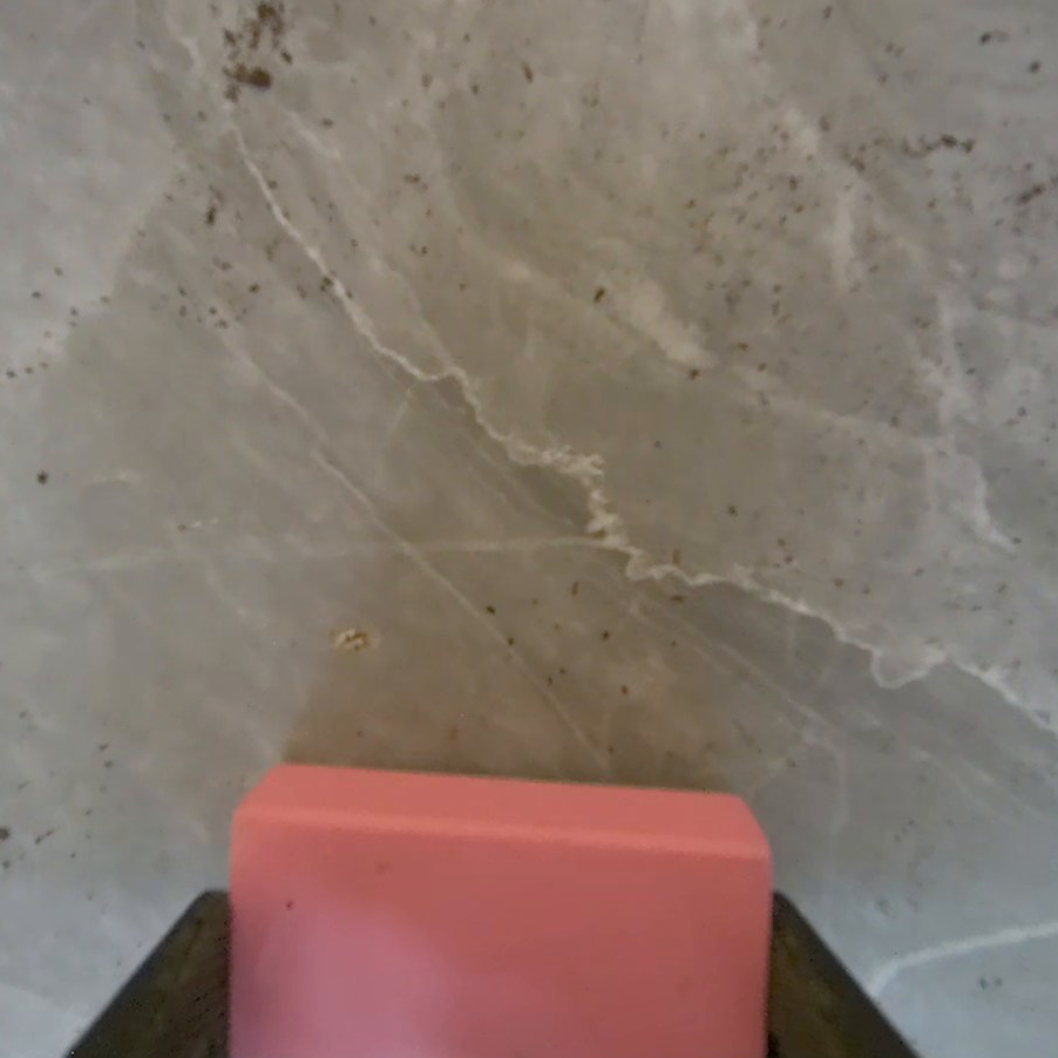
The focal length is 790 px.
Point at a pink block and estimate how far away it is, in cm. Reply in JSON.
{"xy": [480, 933], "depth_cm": 8.6}
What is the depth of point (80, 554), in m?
0.105
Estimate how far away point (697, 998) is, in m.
0.084
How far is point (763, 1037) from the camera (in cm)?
8.3
